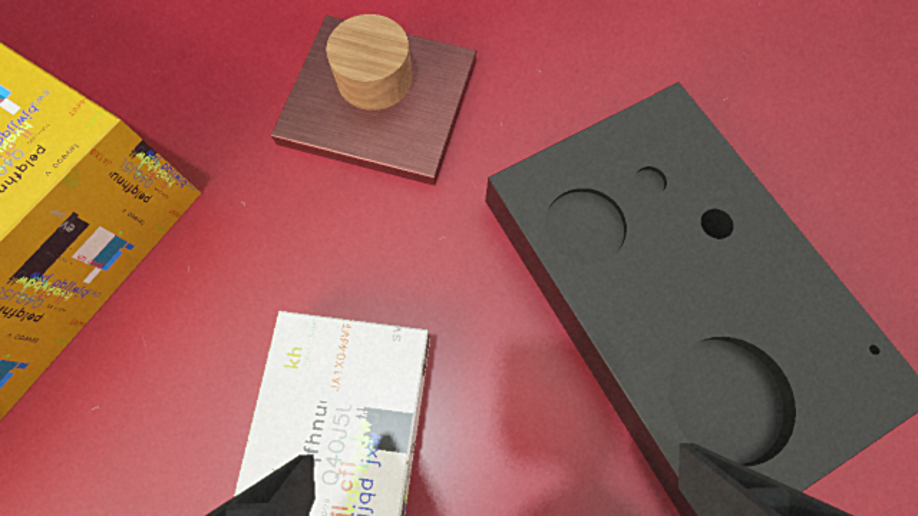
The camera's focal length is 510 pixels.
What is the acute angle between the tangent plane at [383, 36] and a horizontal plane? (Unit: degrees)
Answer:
approximately 0°
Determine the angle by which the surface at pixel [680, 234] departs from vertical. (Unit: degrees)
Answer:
approximately 90°
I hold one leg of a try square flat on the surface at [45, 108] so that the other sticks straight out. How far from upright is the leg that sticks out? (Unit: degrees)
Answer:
approximately 0°
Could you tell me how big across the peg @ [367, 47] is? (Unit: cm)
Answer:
approximately 4 centimeters
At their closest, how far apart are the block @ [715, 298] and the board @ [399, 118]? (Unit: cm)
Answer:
approximately 3 centimeters
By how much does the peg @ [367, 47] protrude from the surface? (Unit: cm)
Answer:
approximately 2 centimeters
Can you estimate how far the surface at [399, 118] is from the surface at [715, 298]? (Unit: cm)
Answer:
approximately 17 centimeters
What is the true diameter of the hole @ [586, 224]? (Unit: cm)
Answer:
approximately 4 centimeters
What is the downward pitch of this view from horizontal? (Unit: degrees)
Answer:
approximately 72°
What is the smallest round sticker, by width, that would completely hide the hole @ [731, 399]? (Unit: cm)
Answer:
approximately 5 centimeters
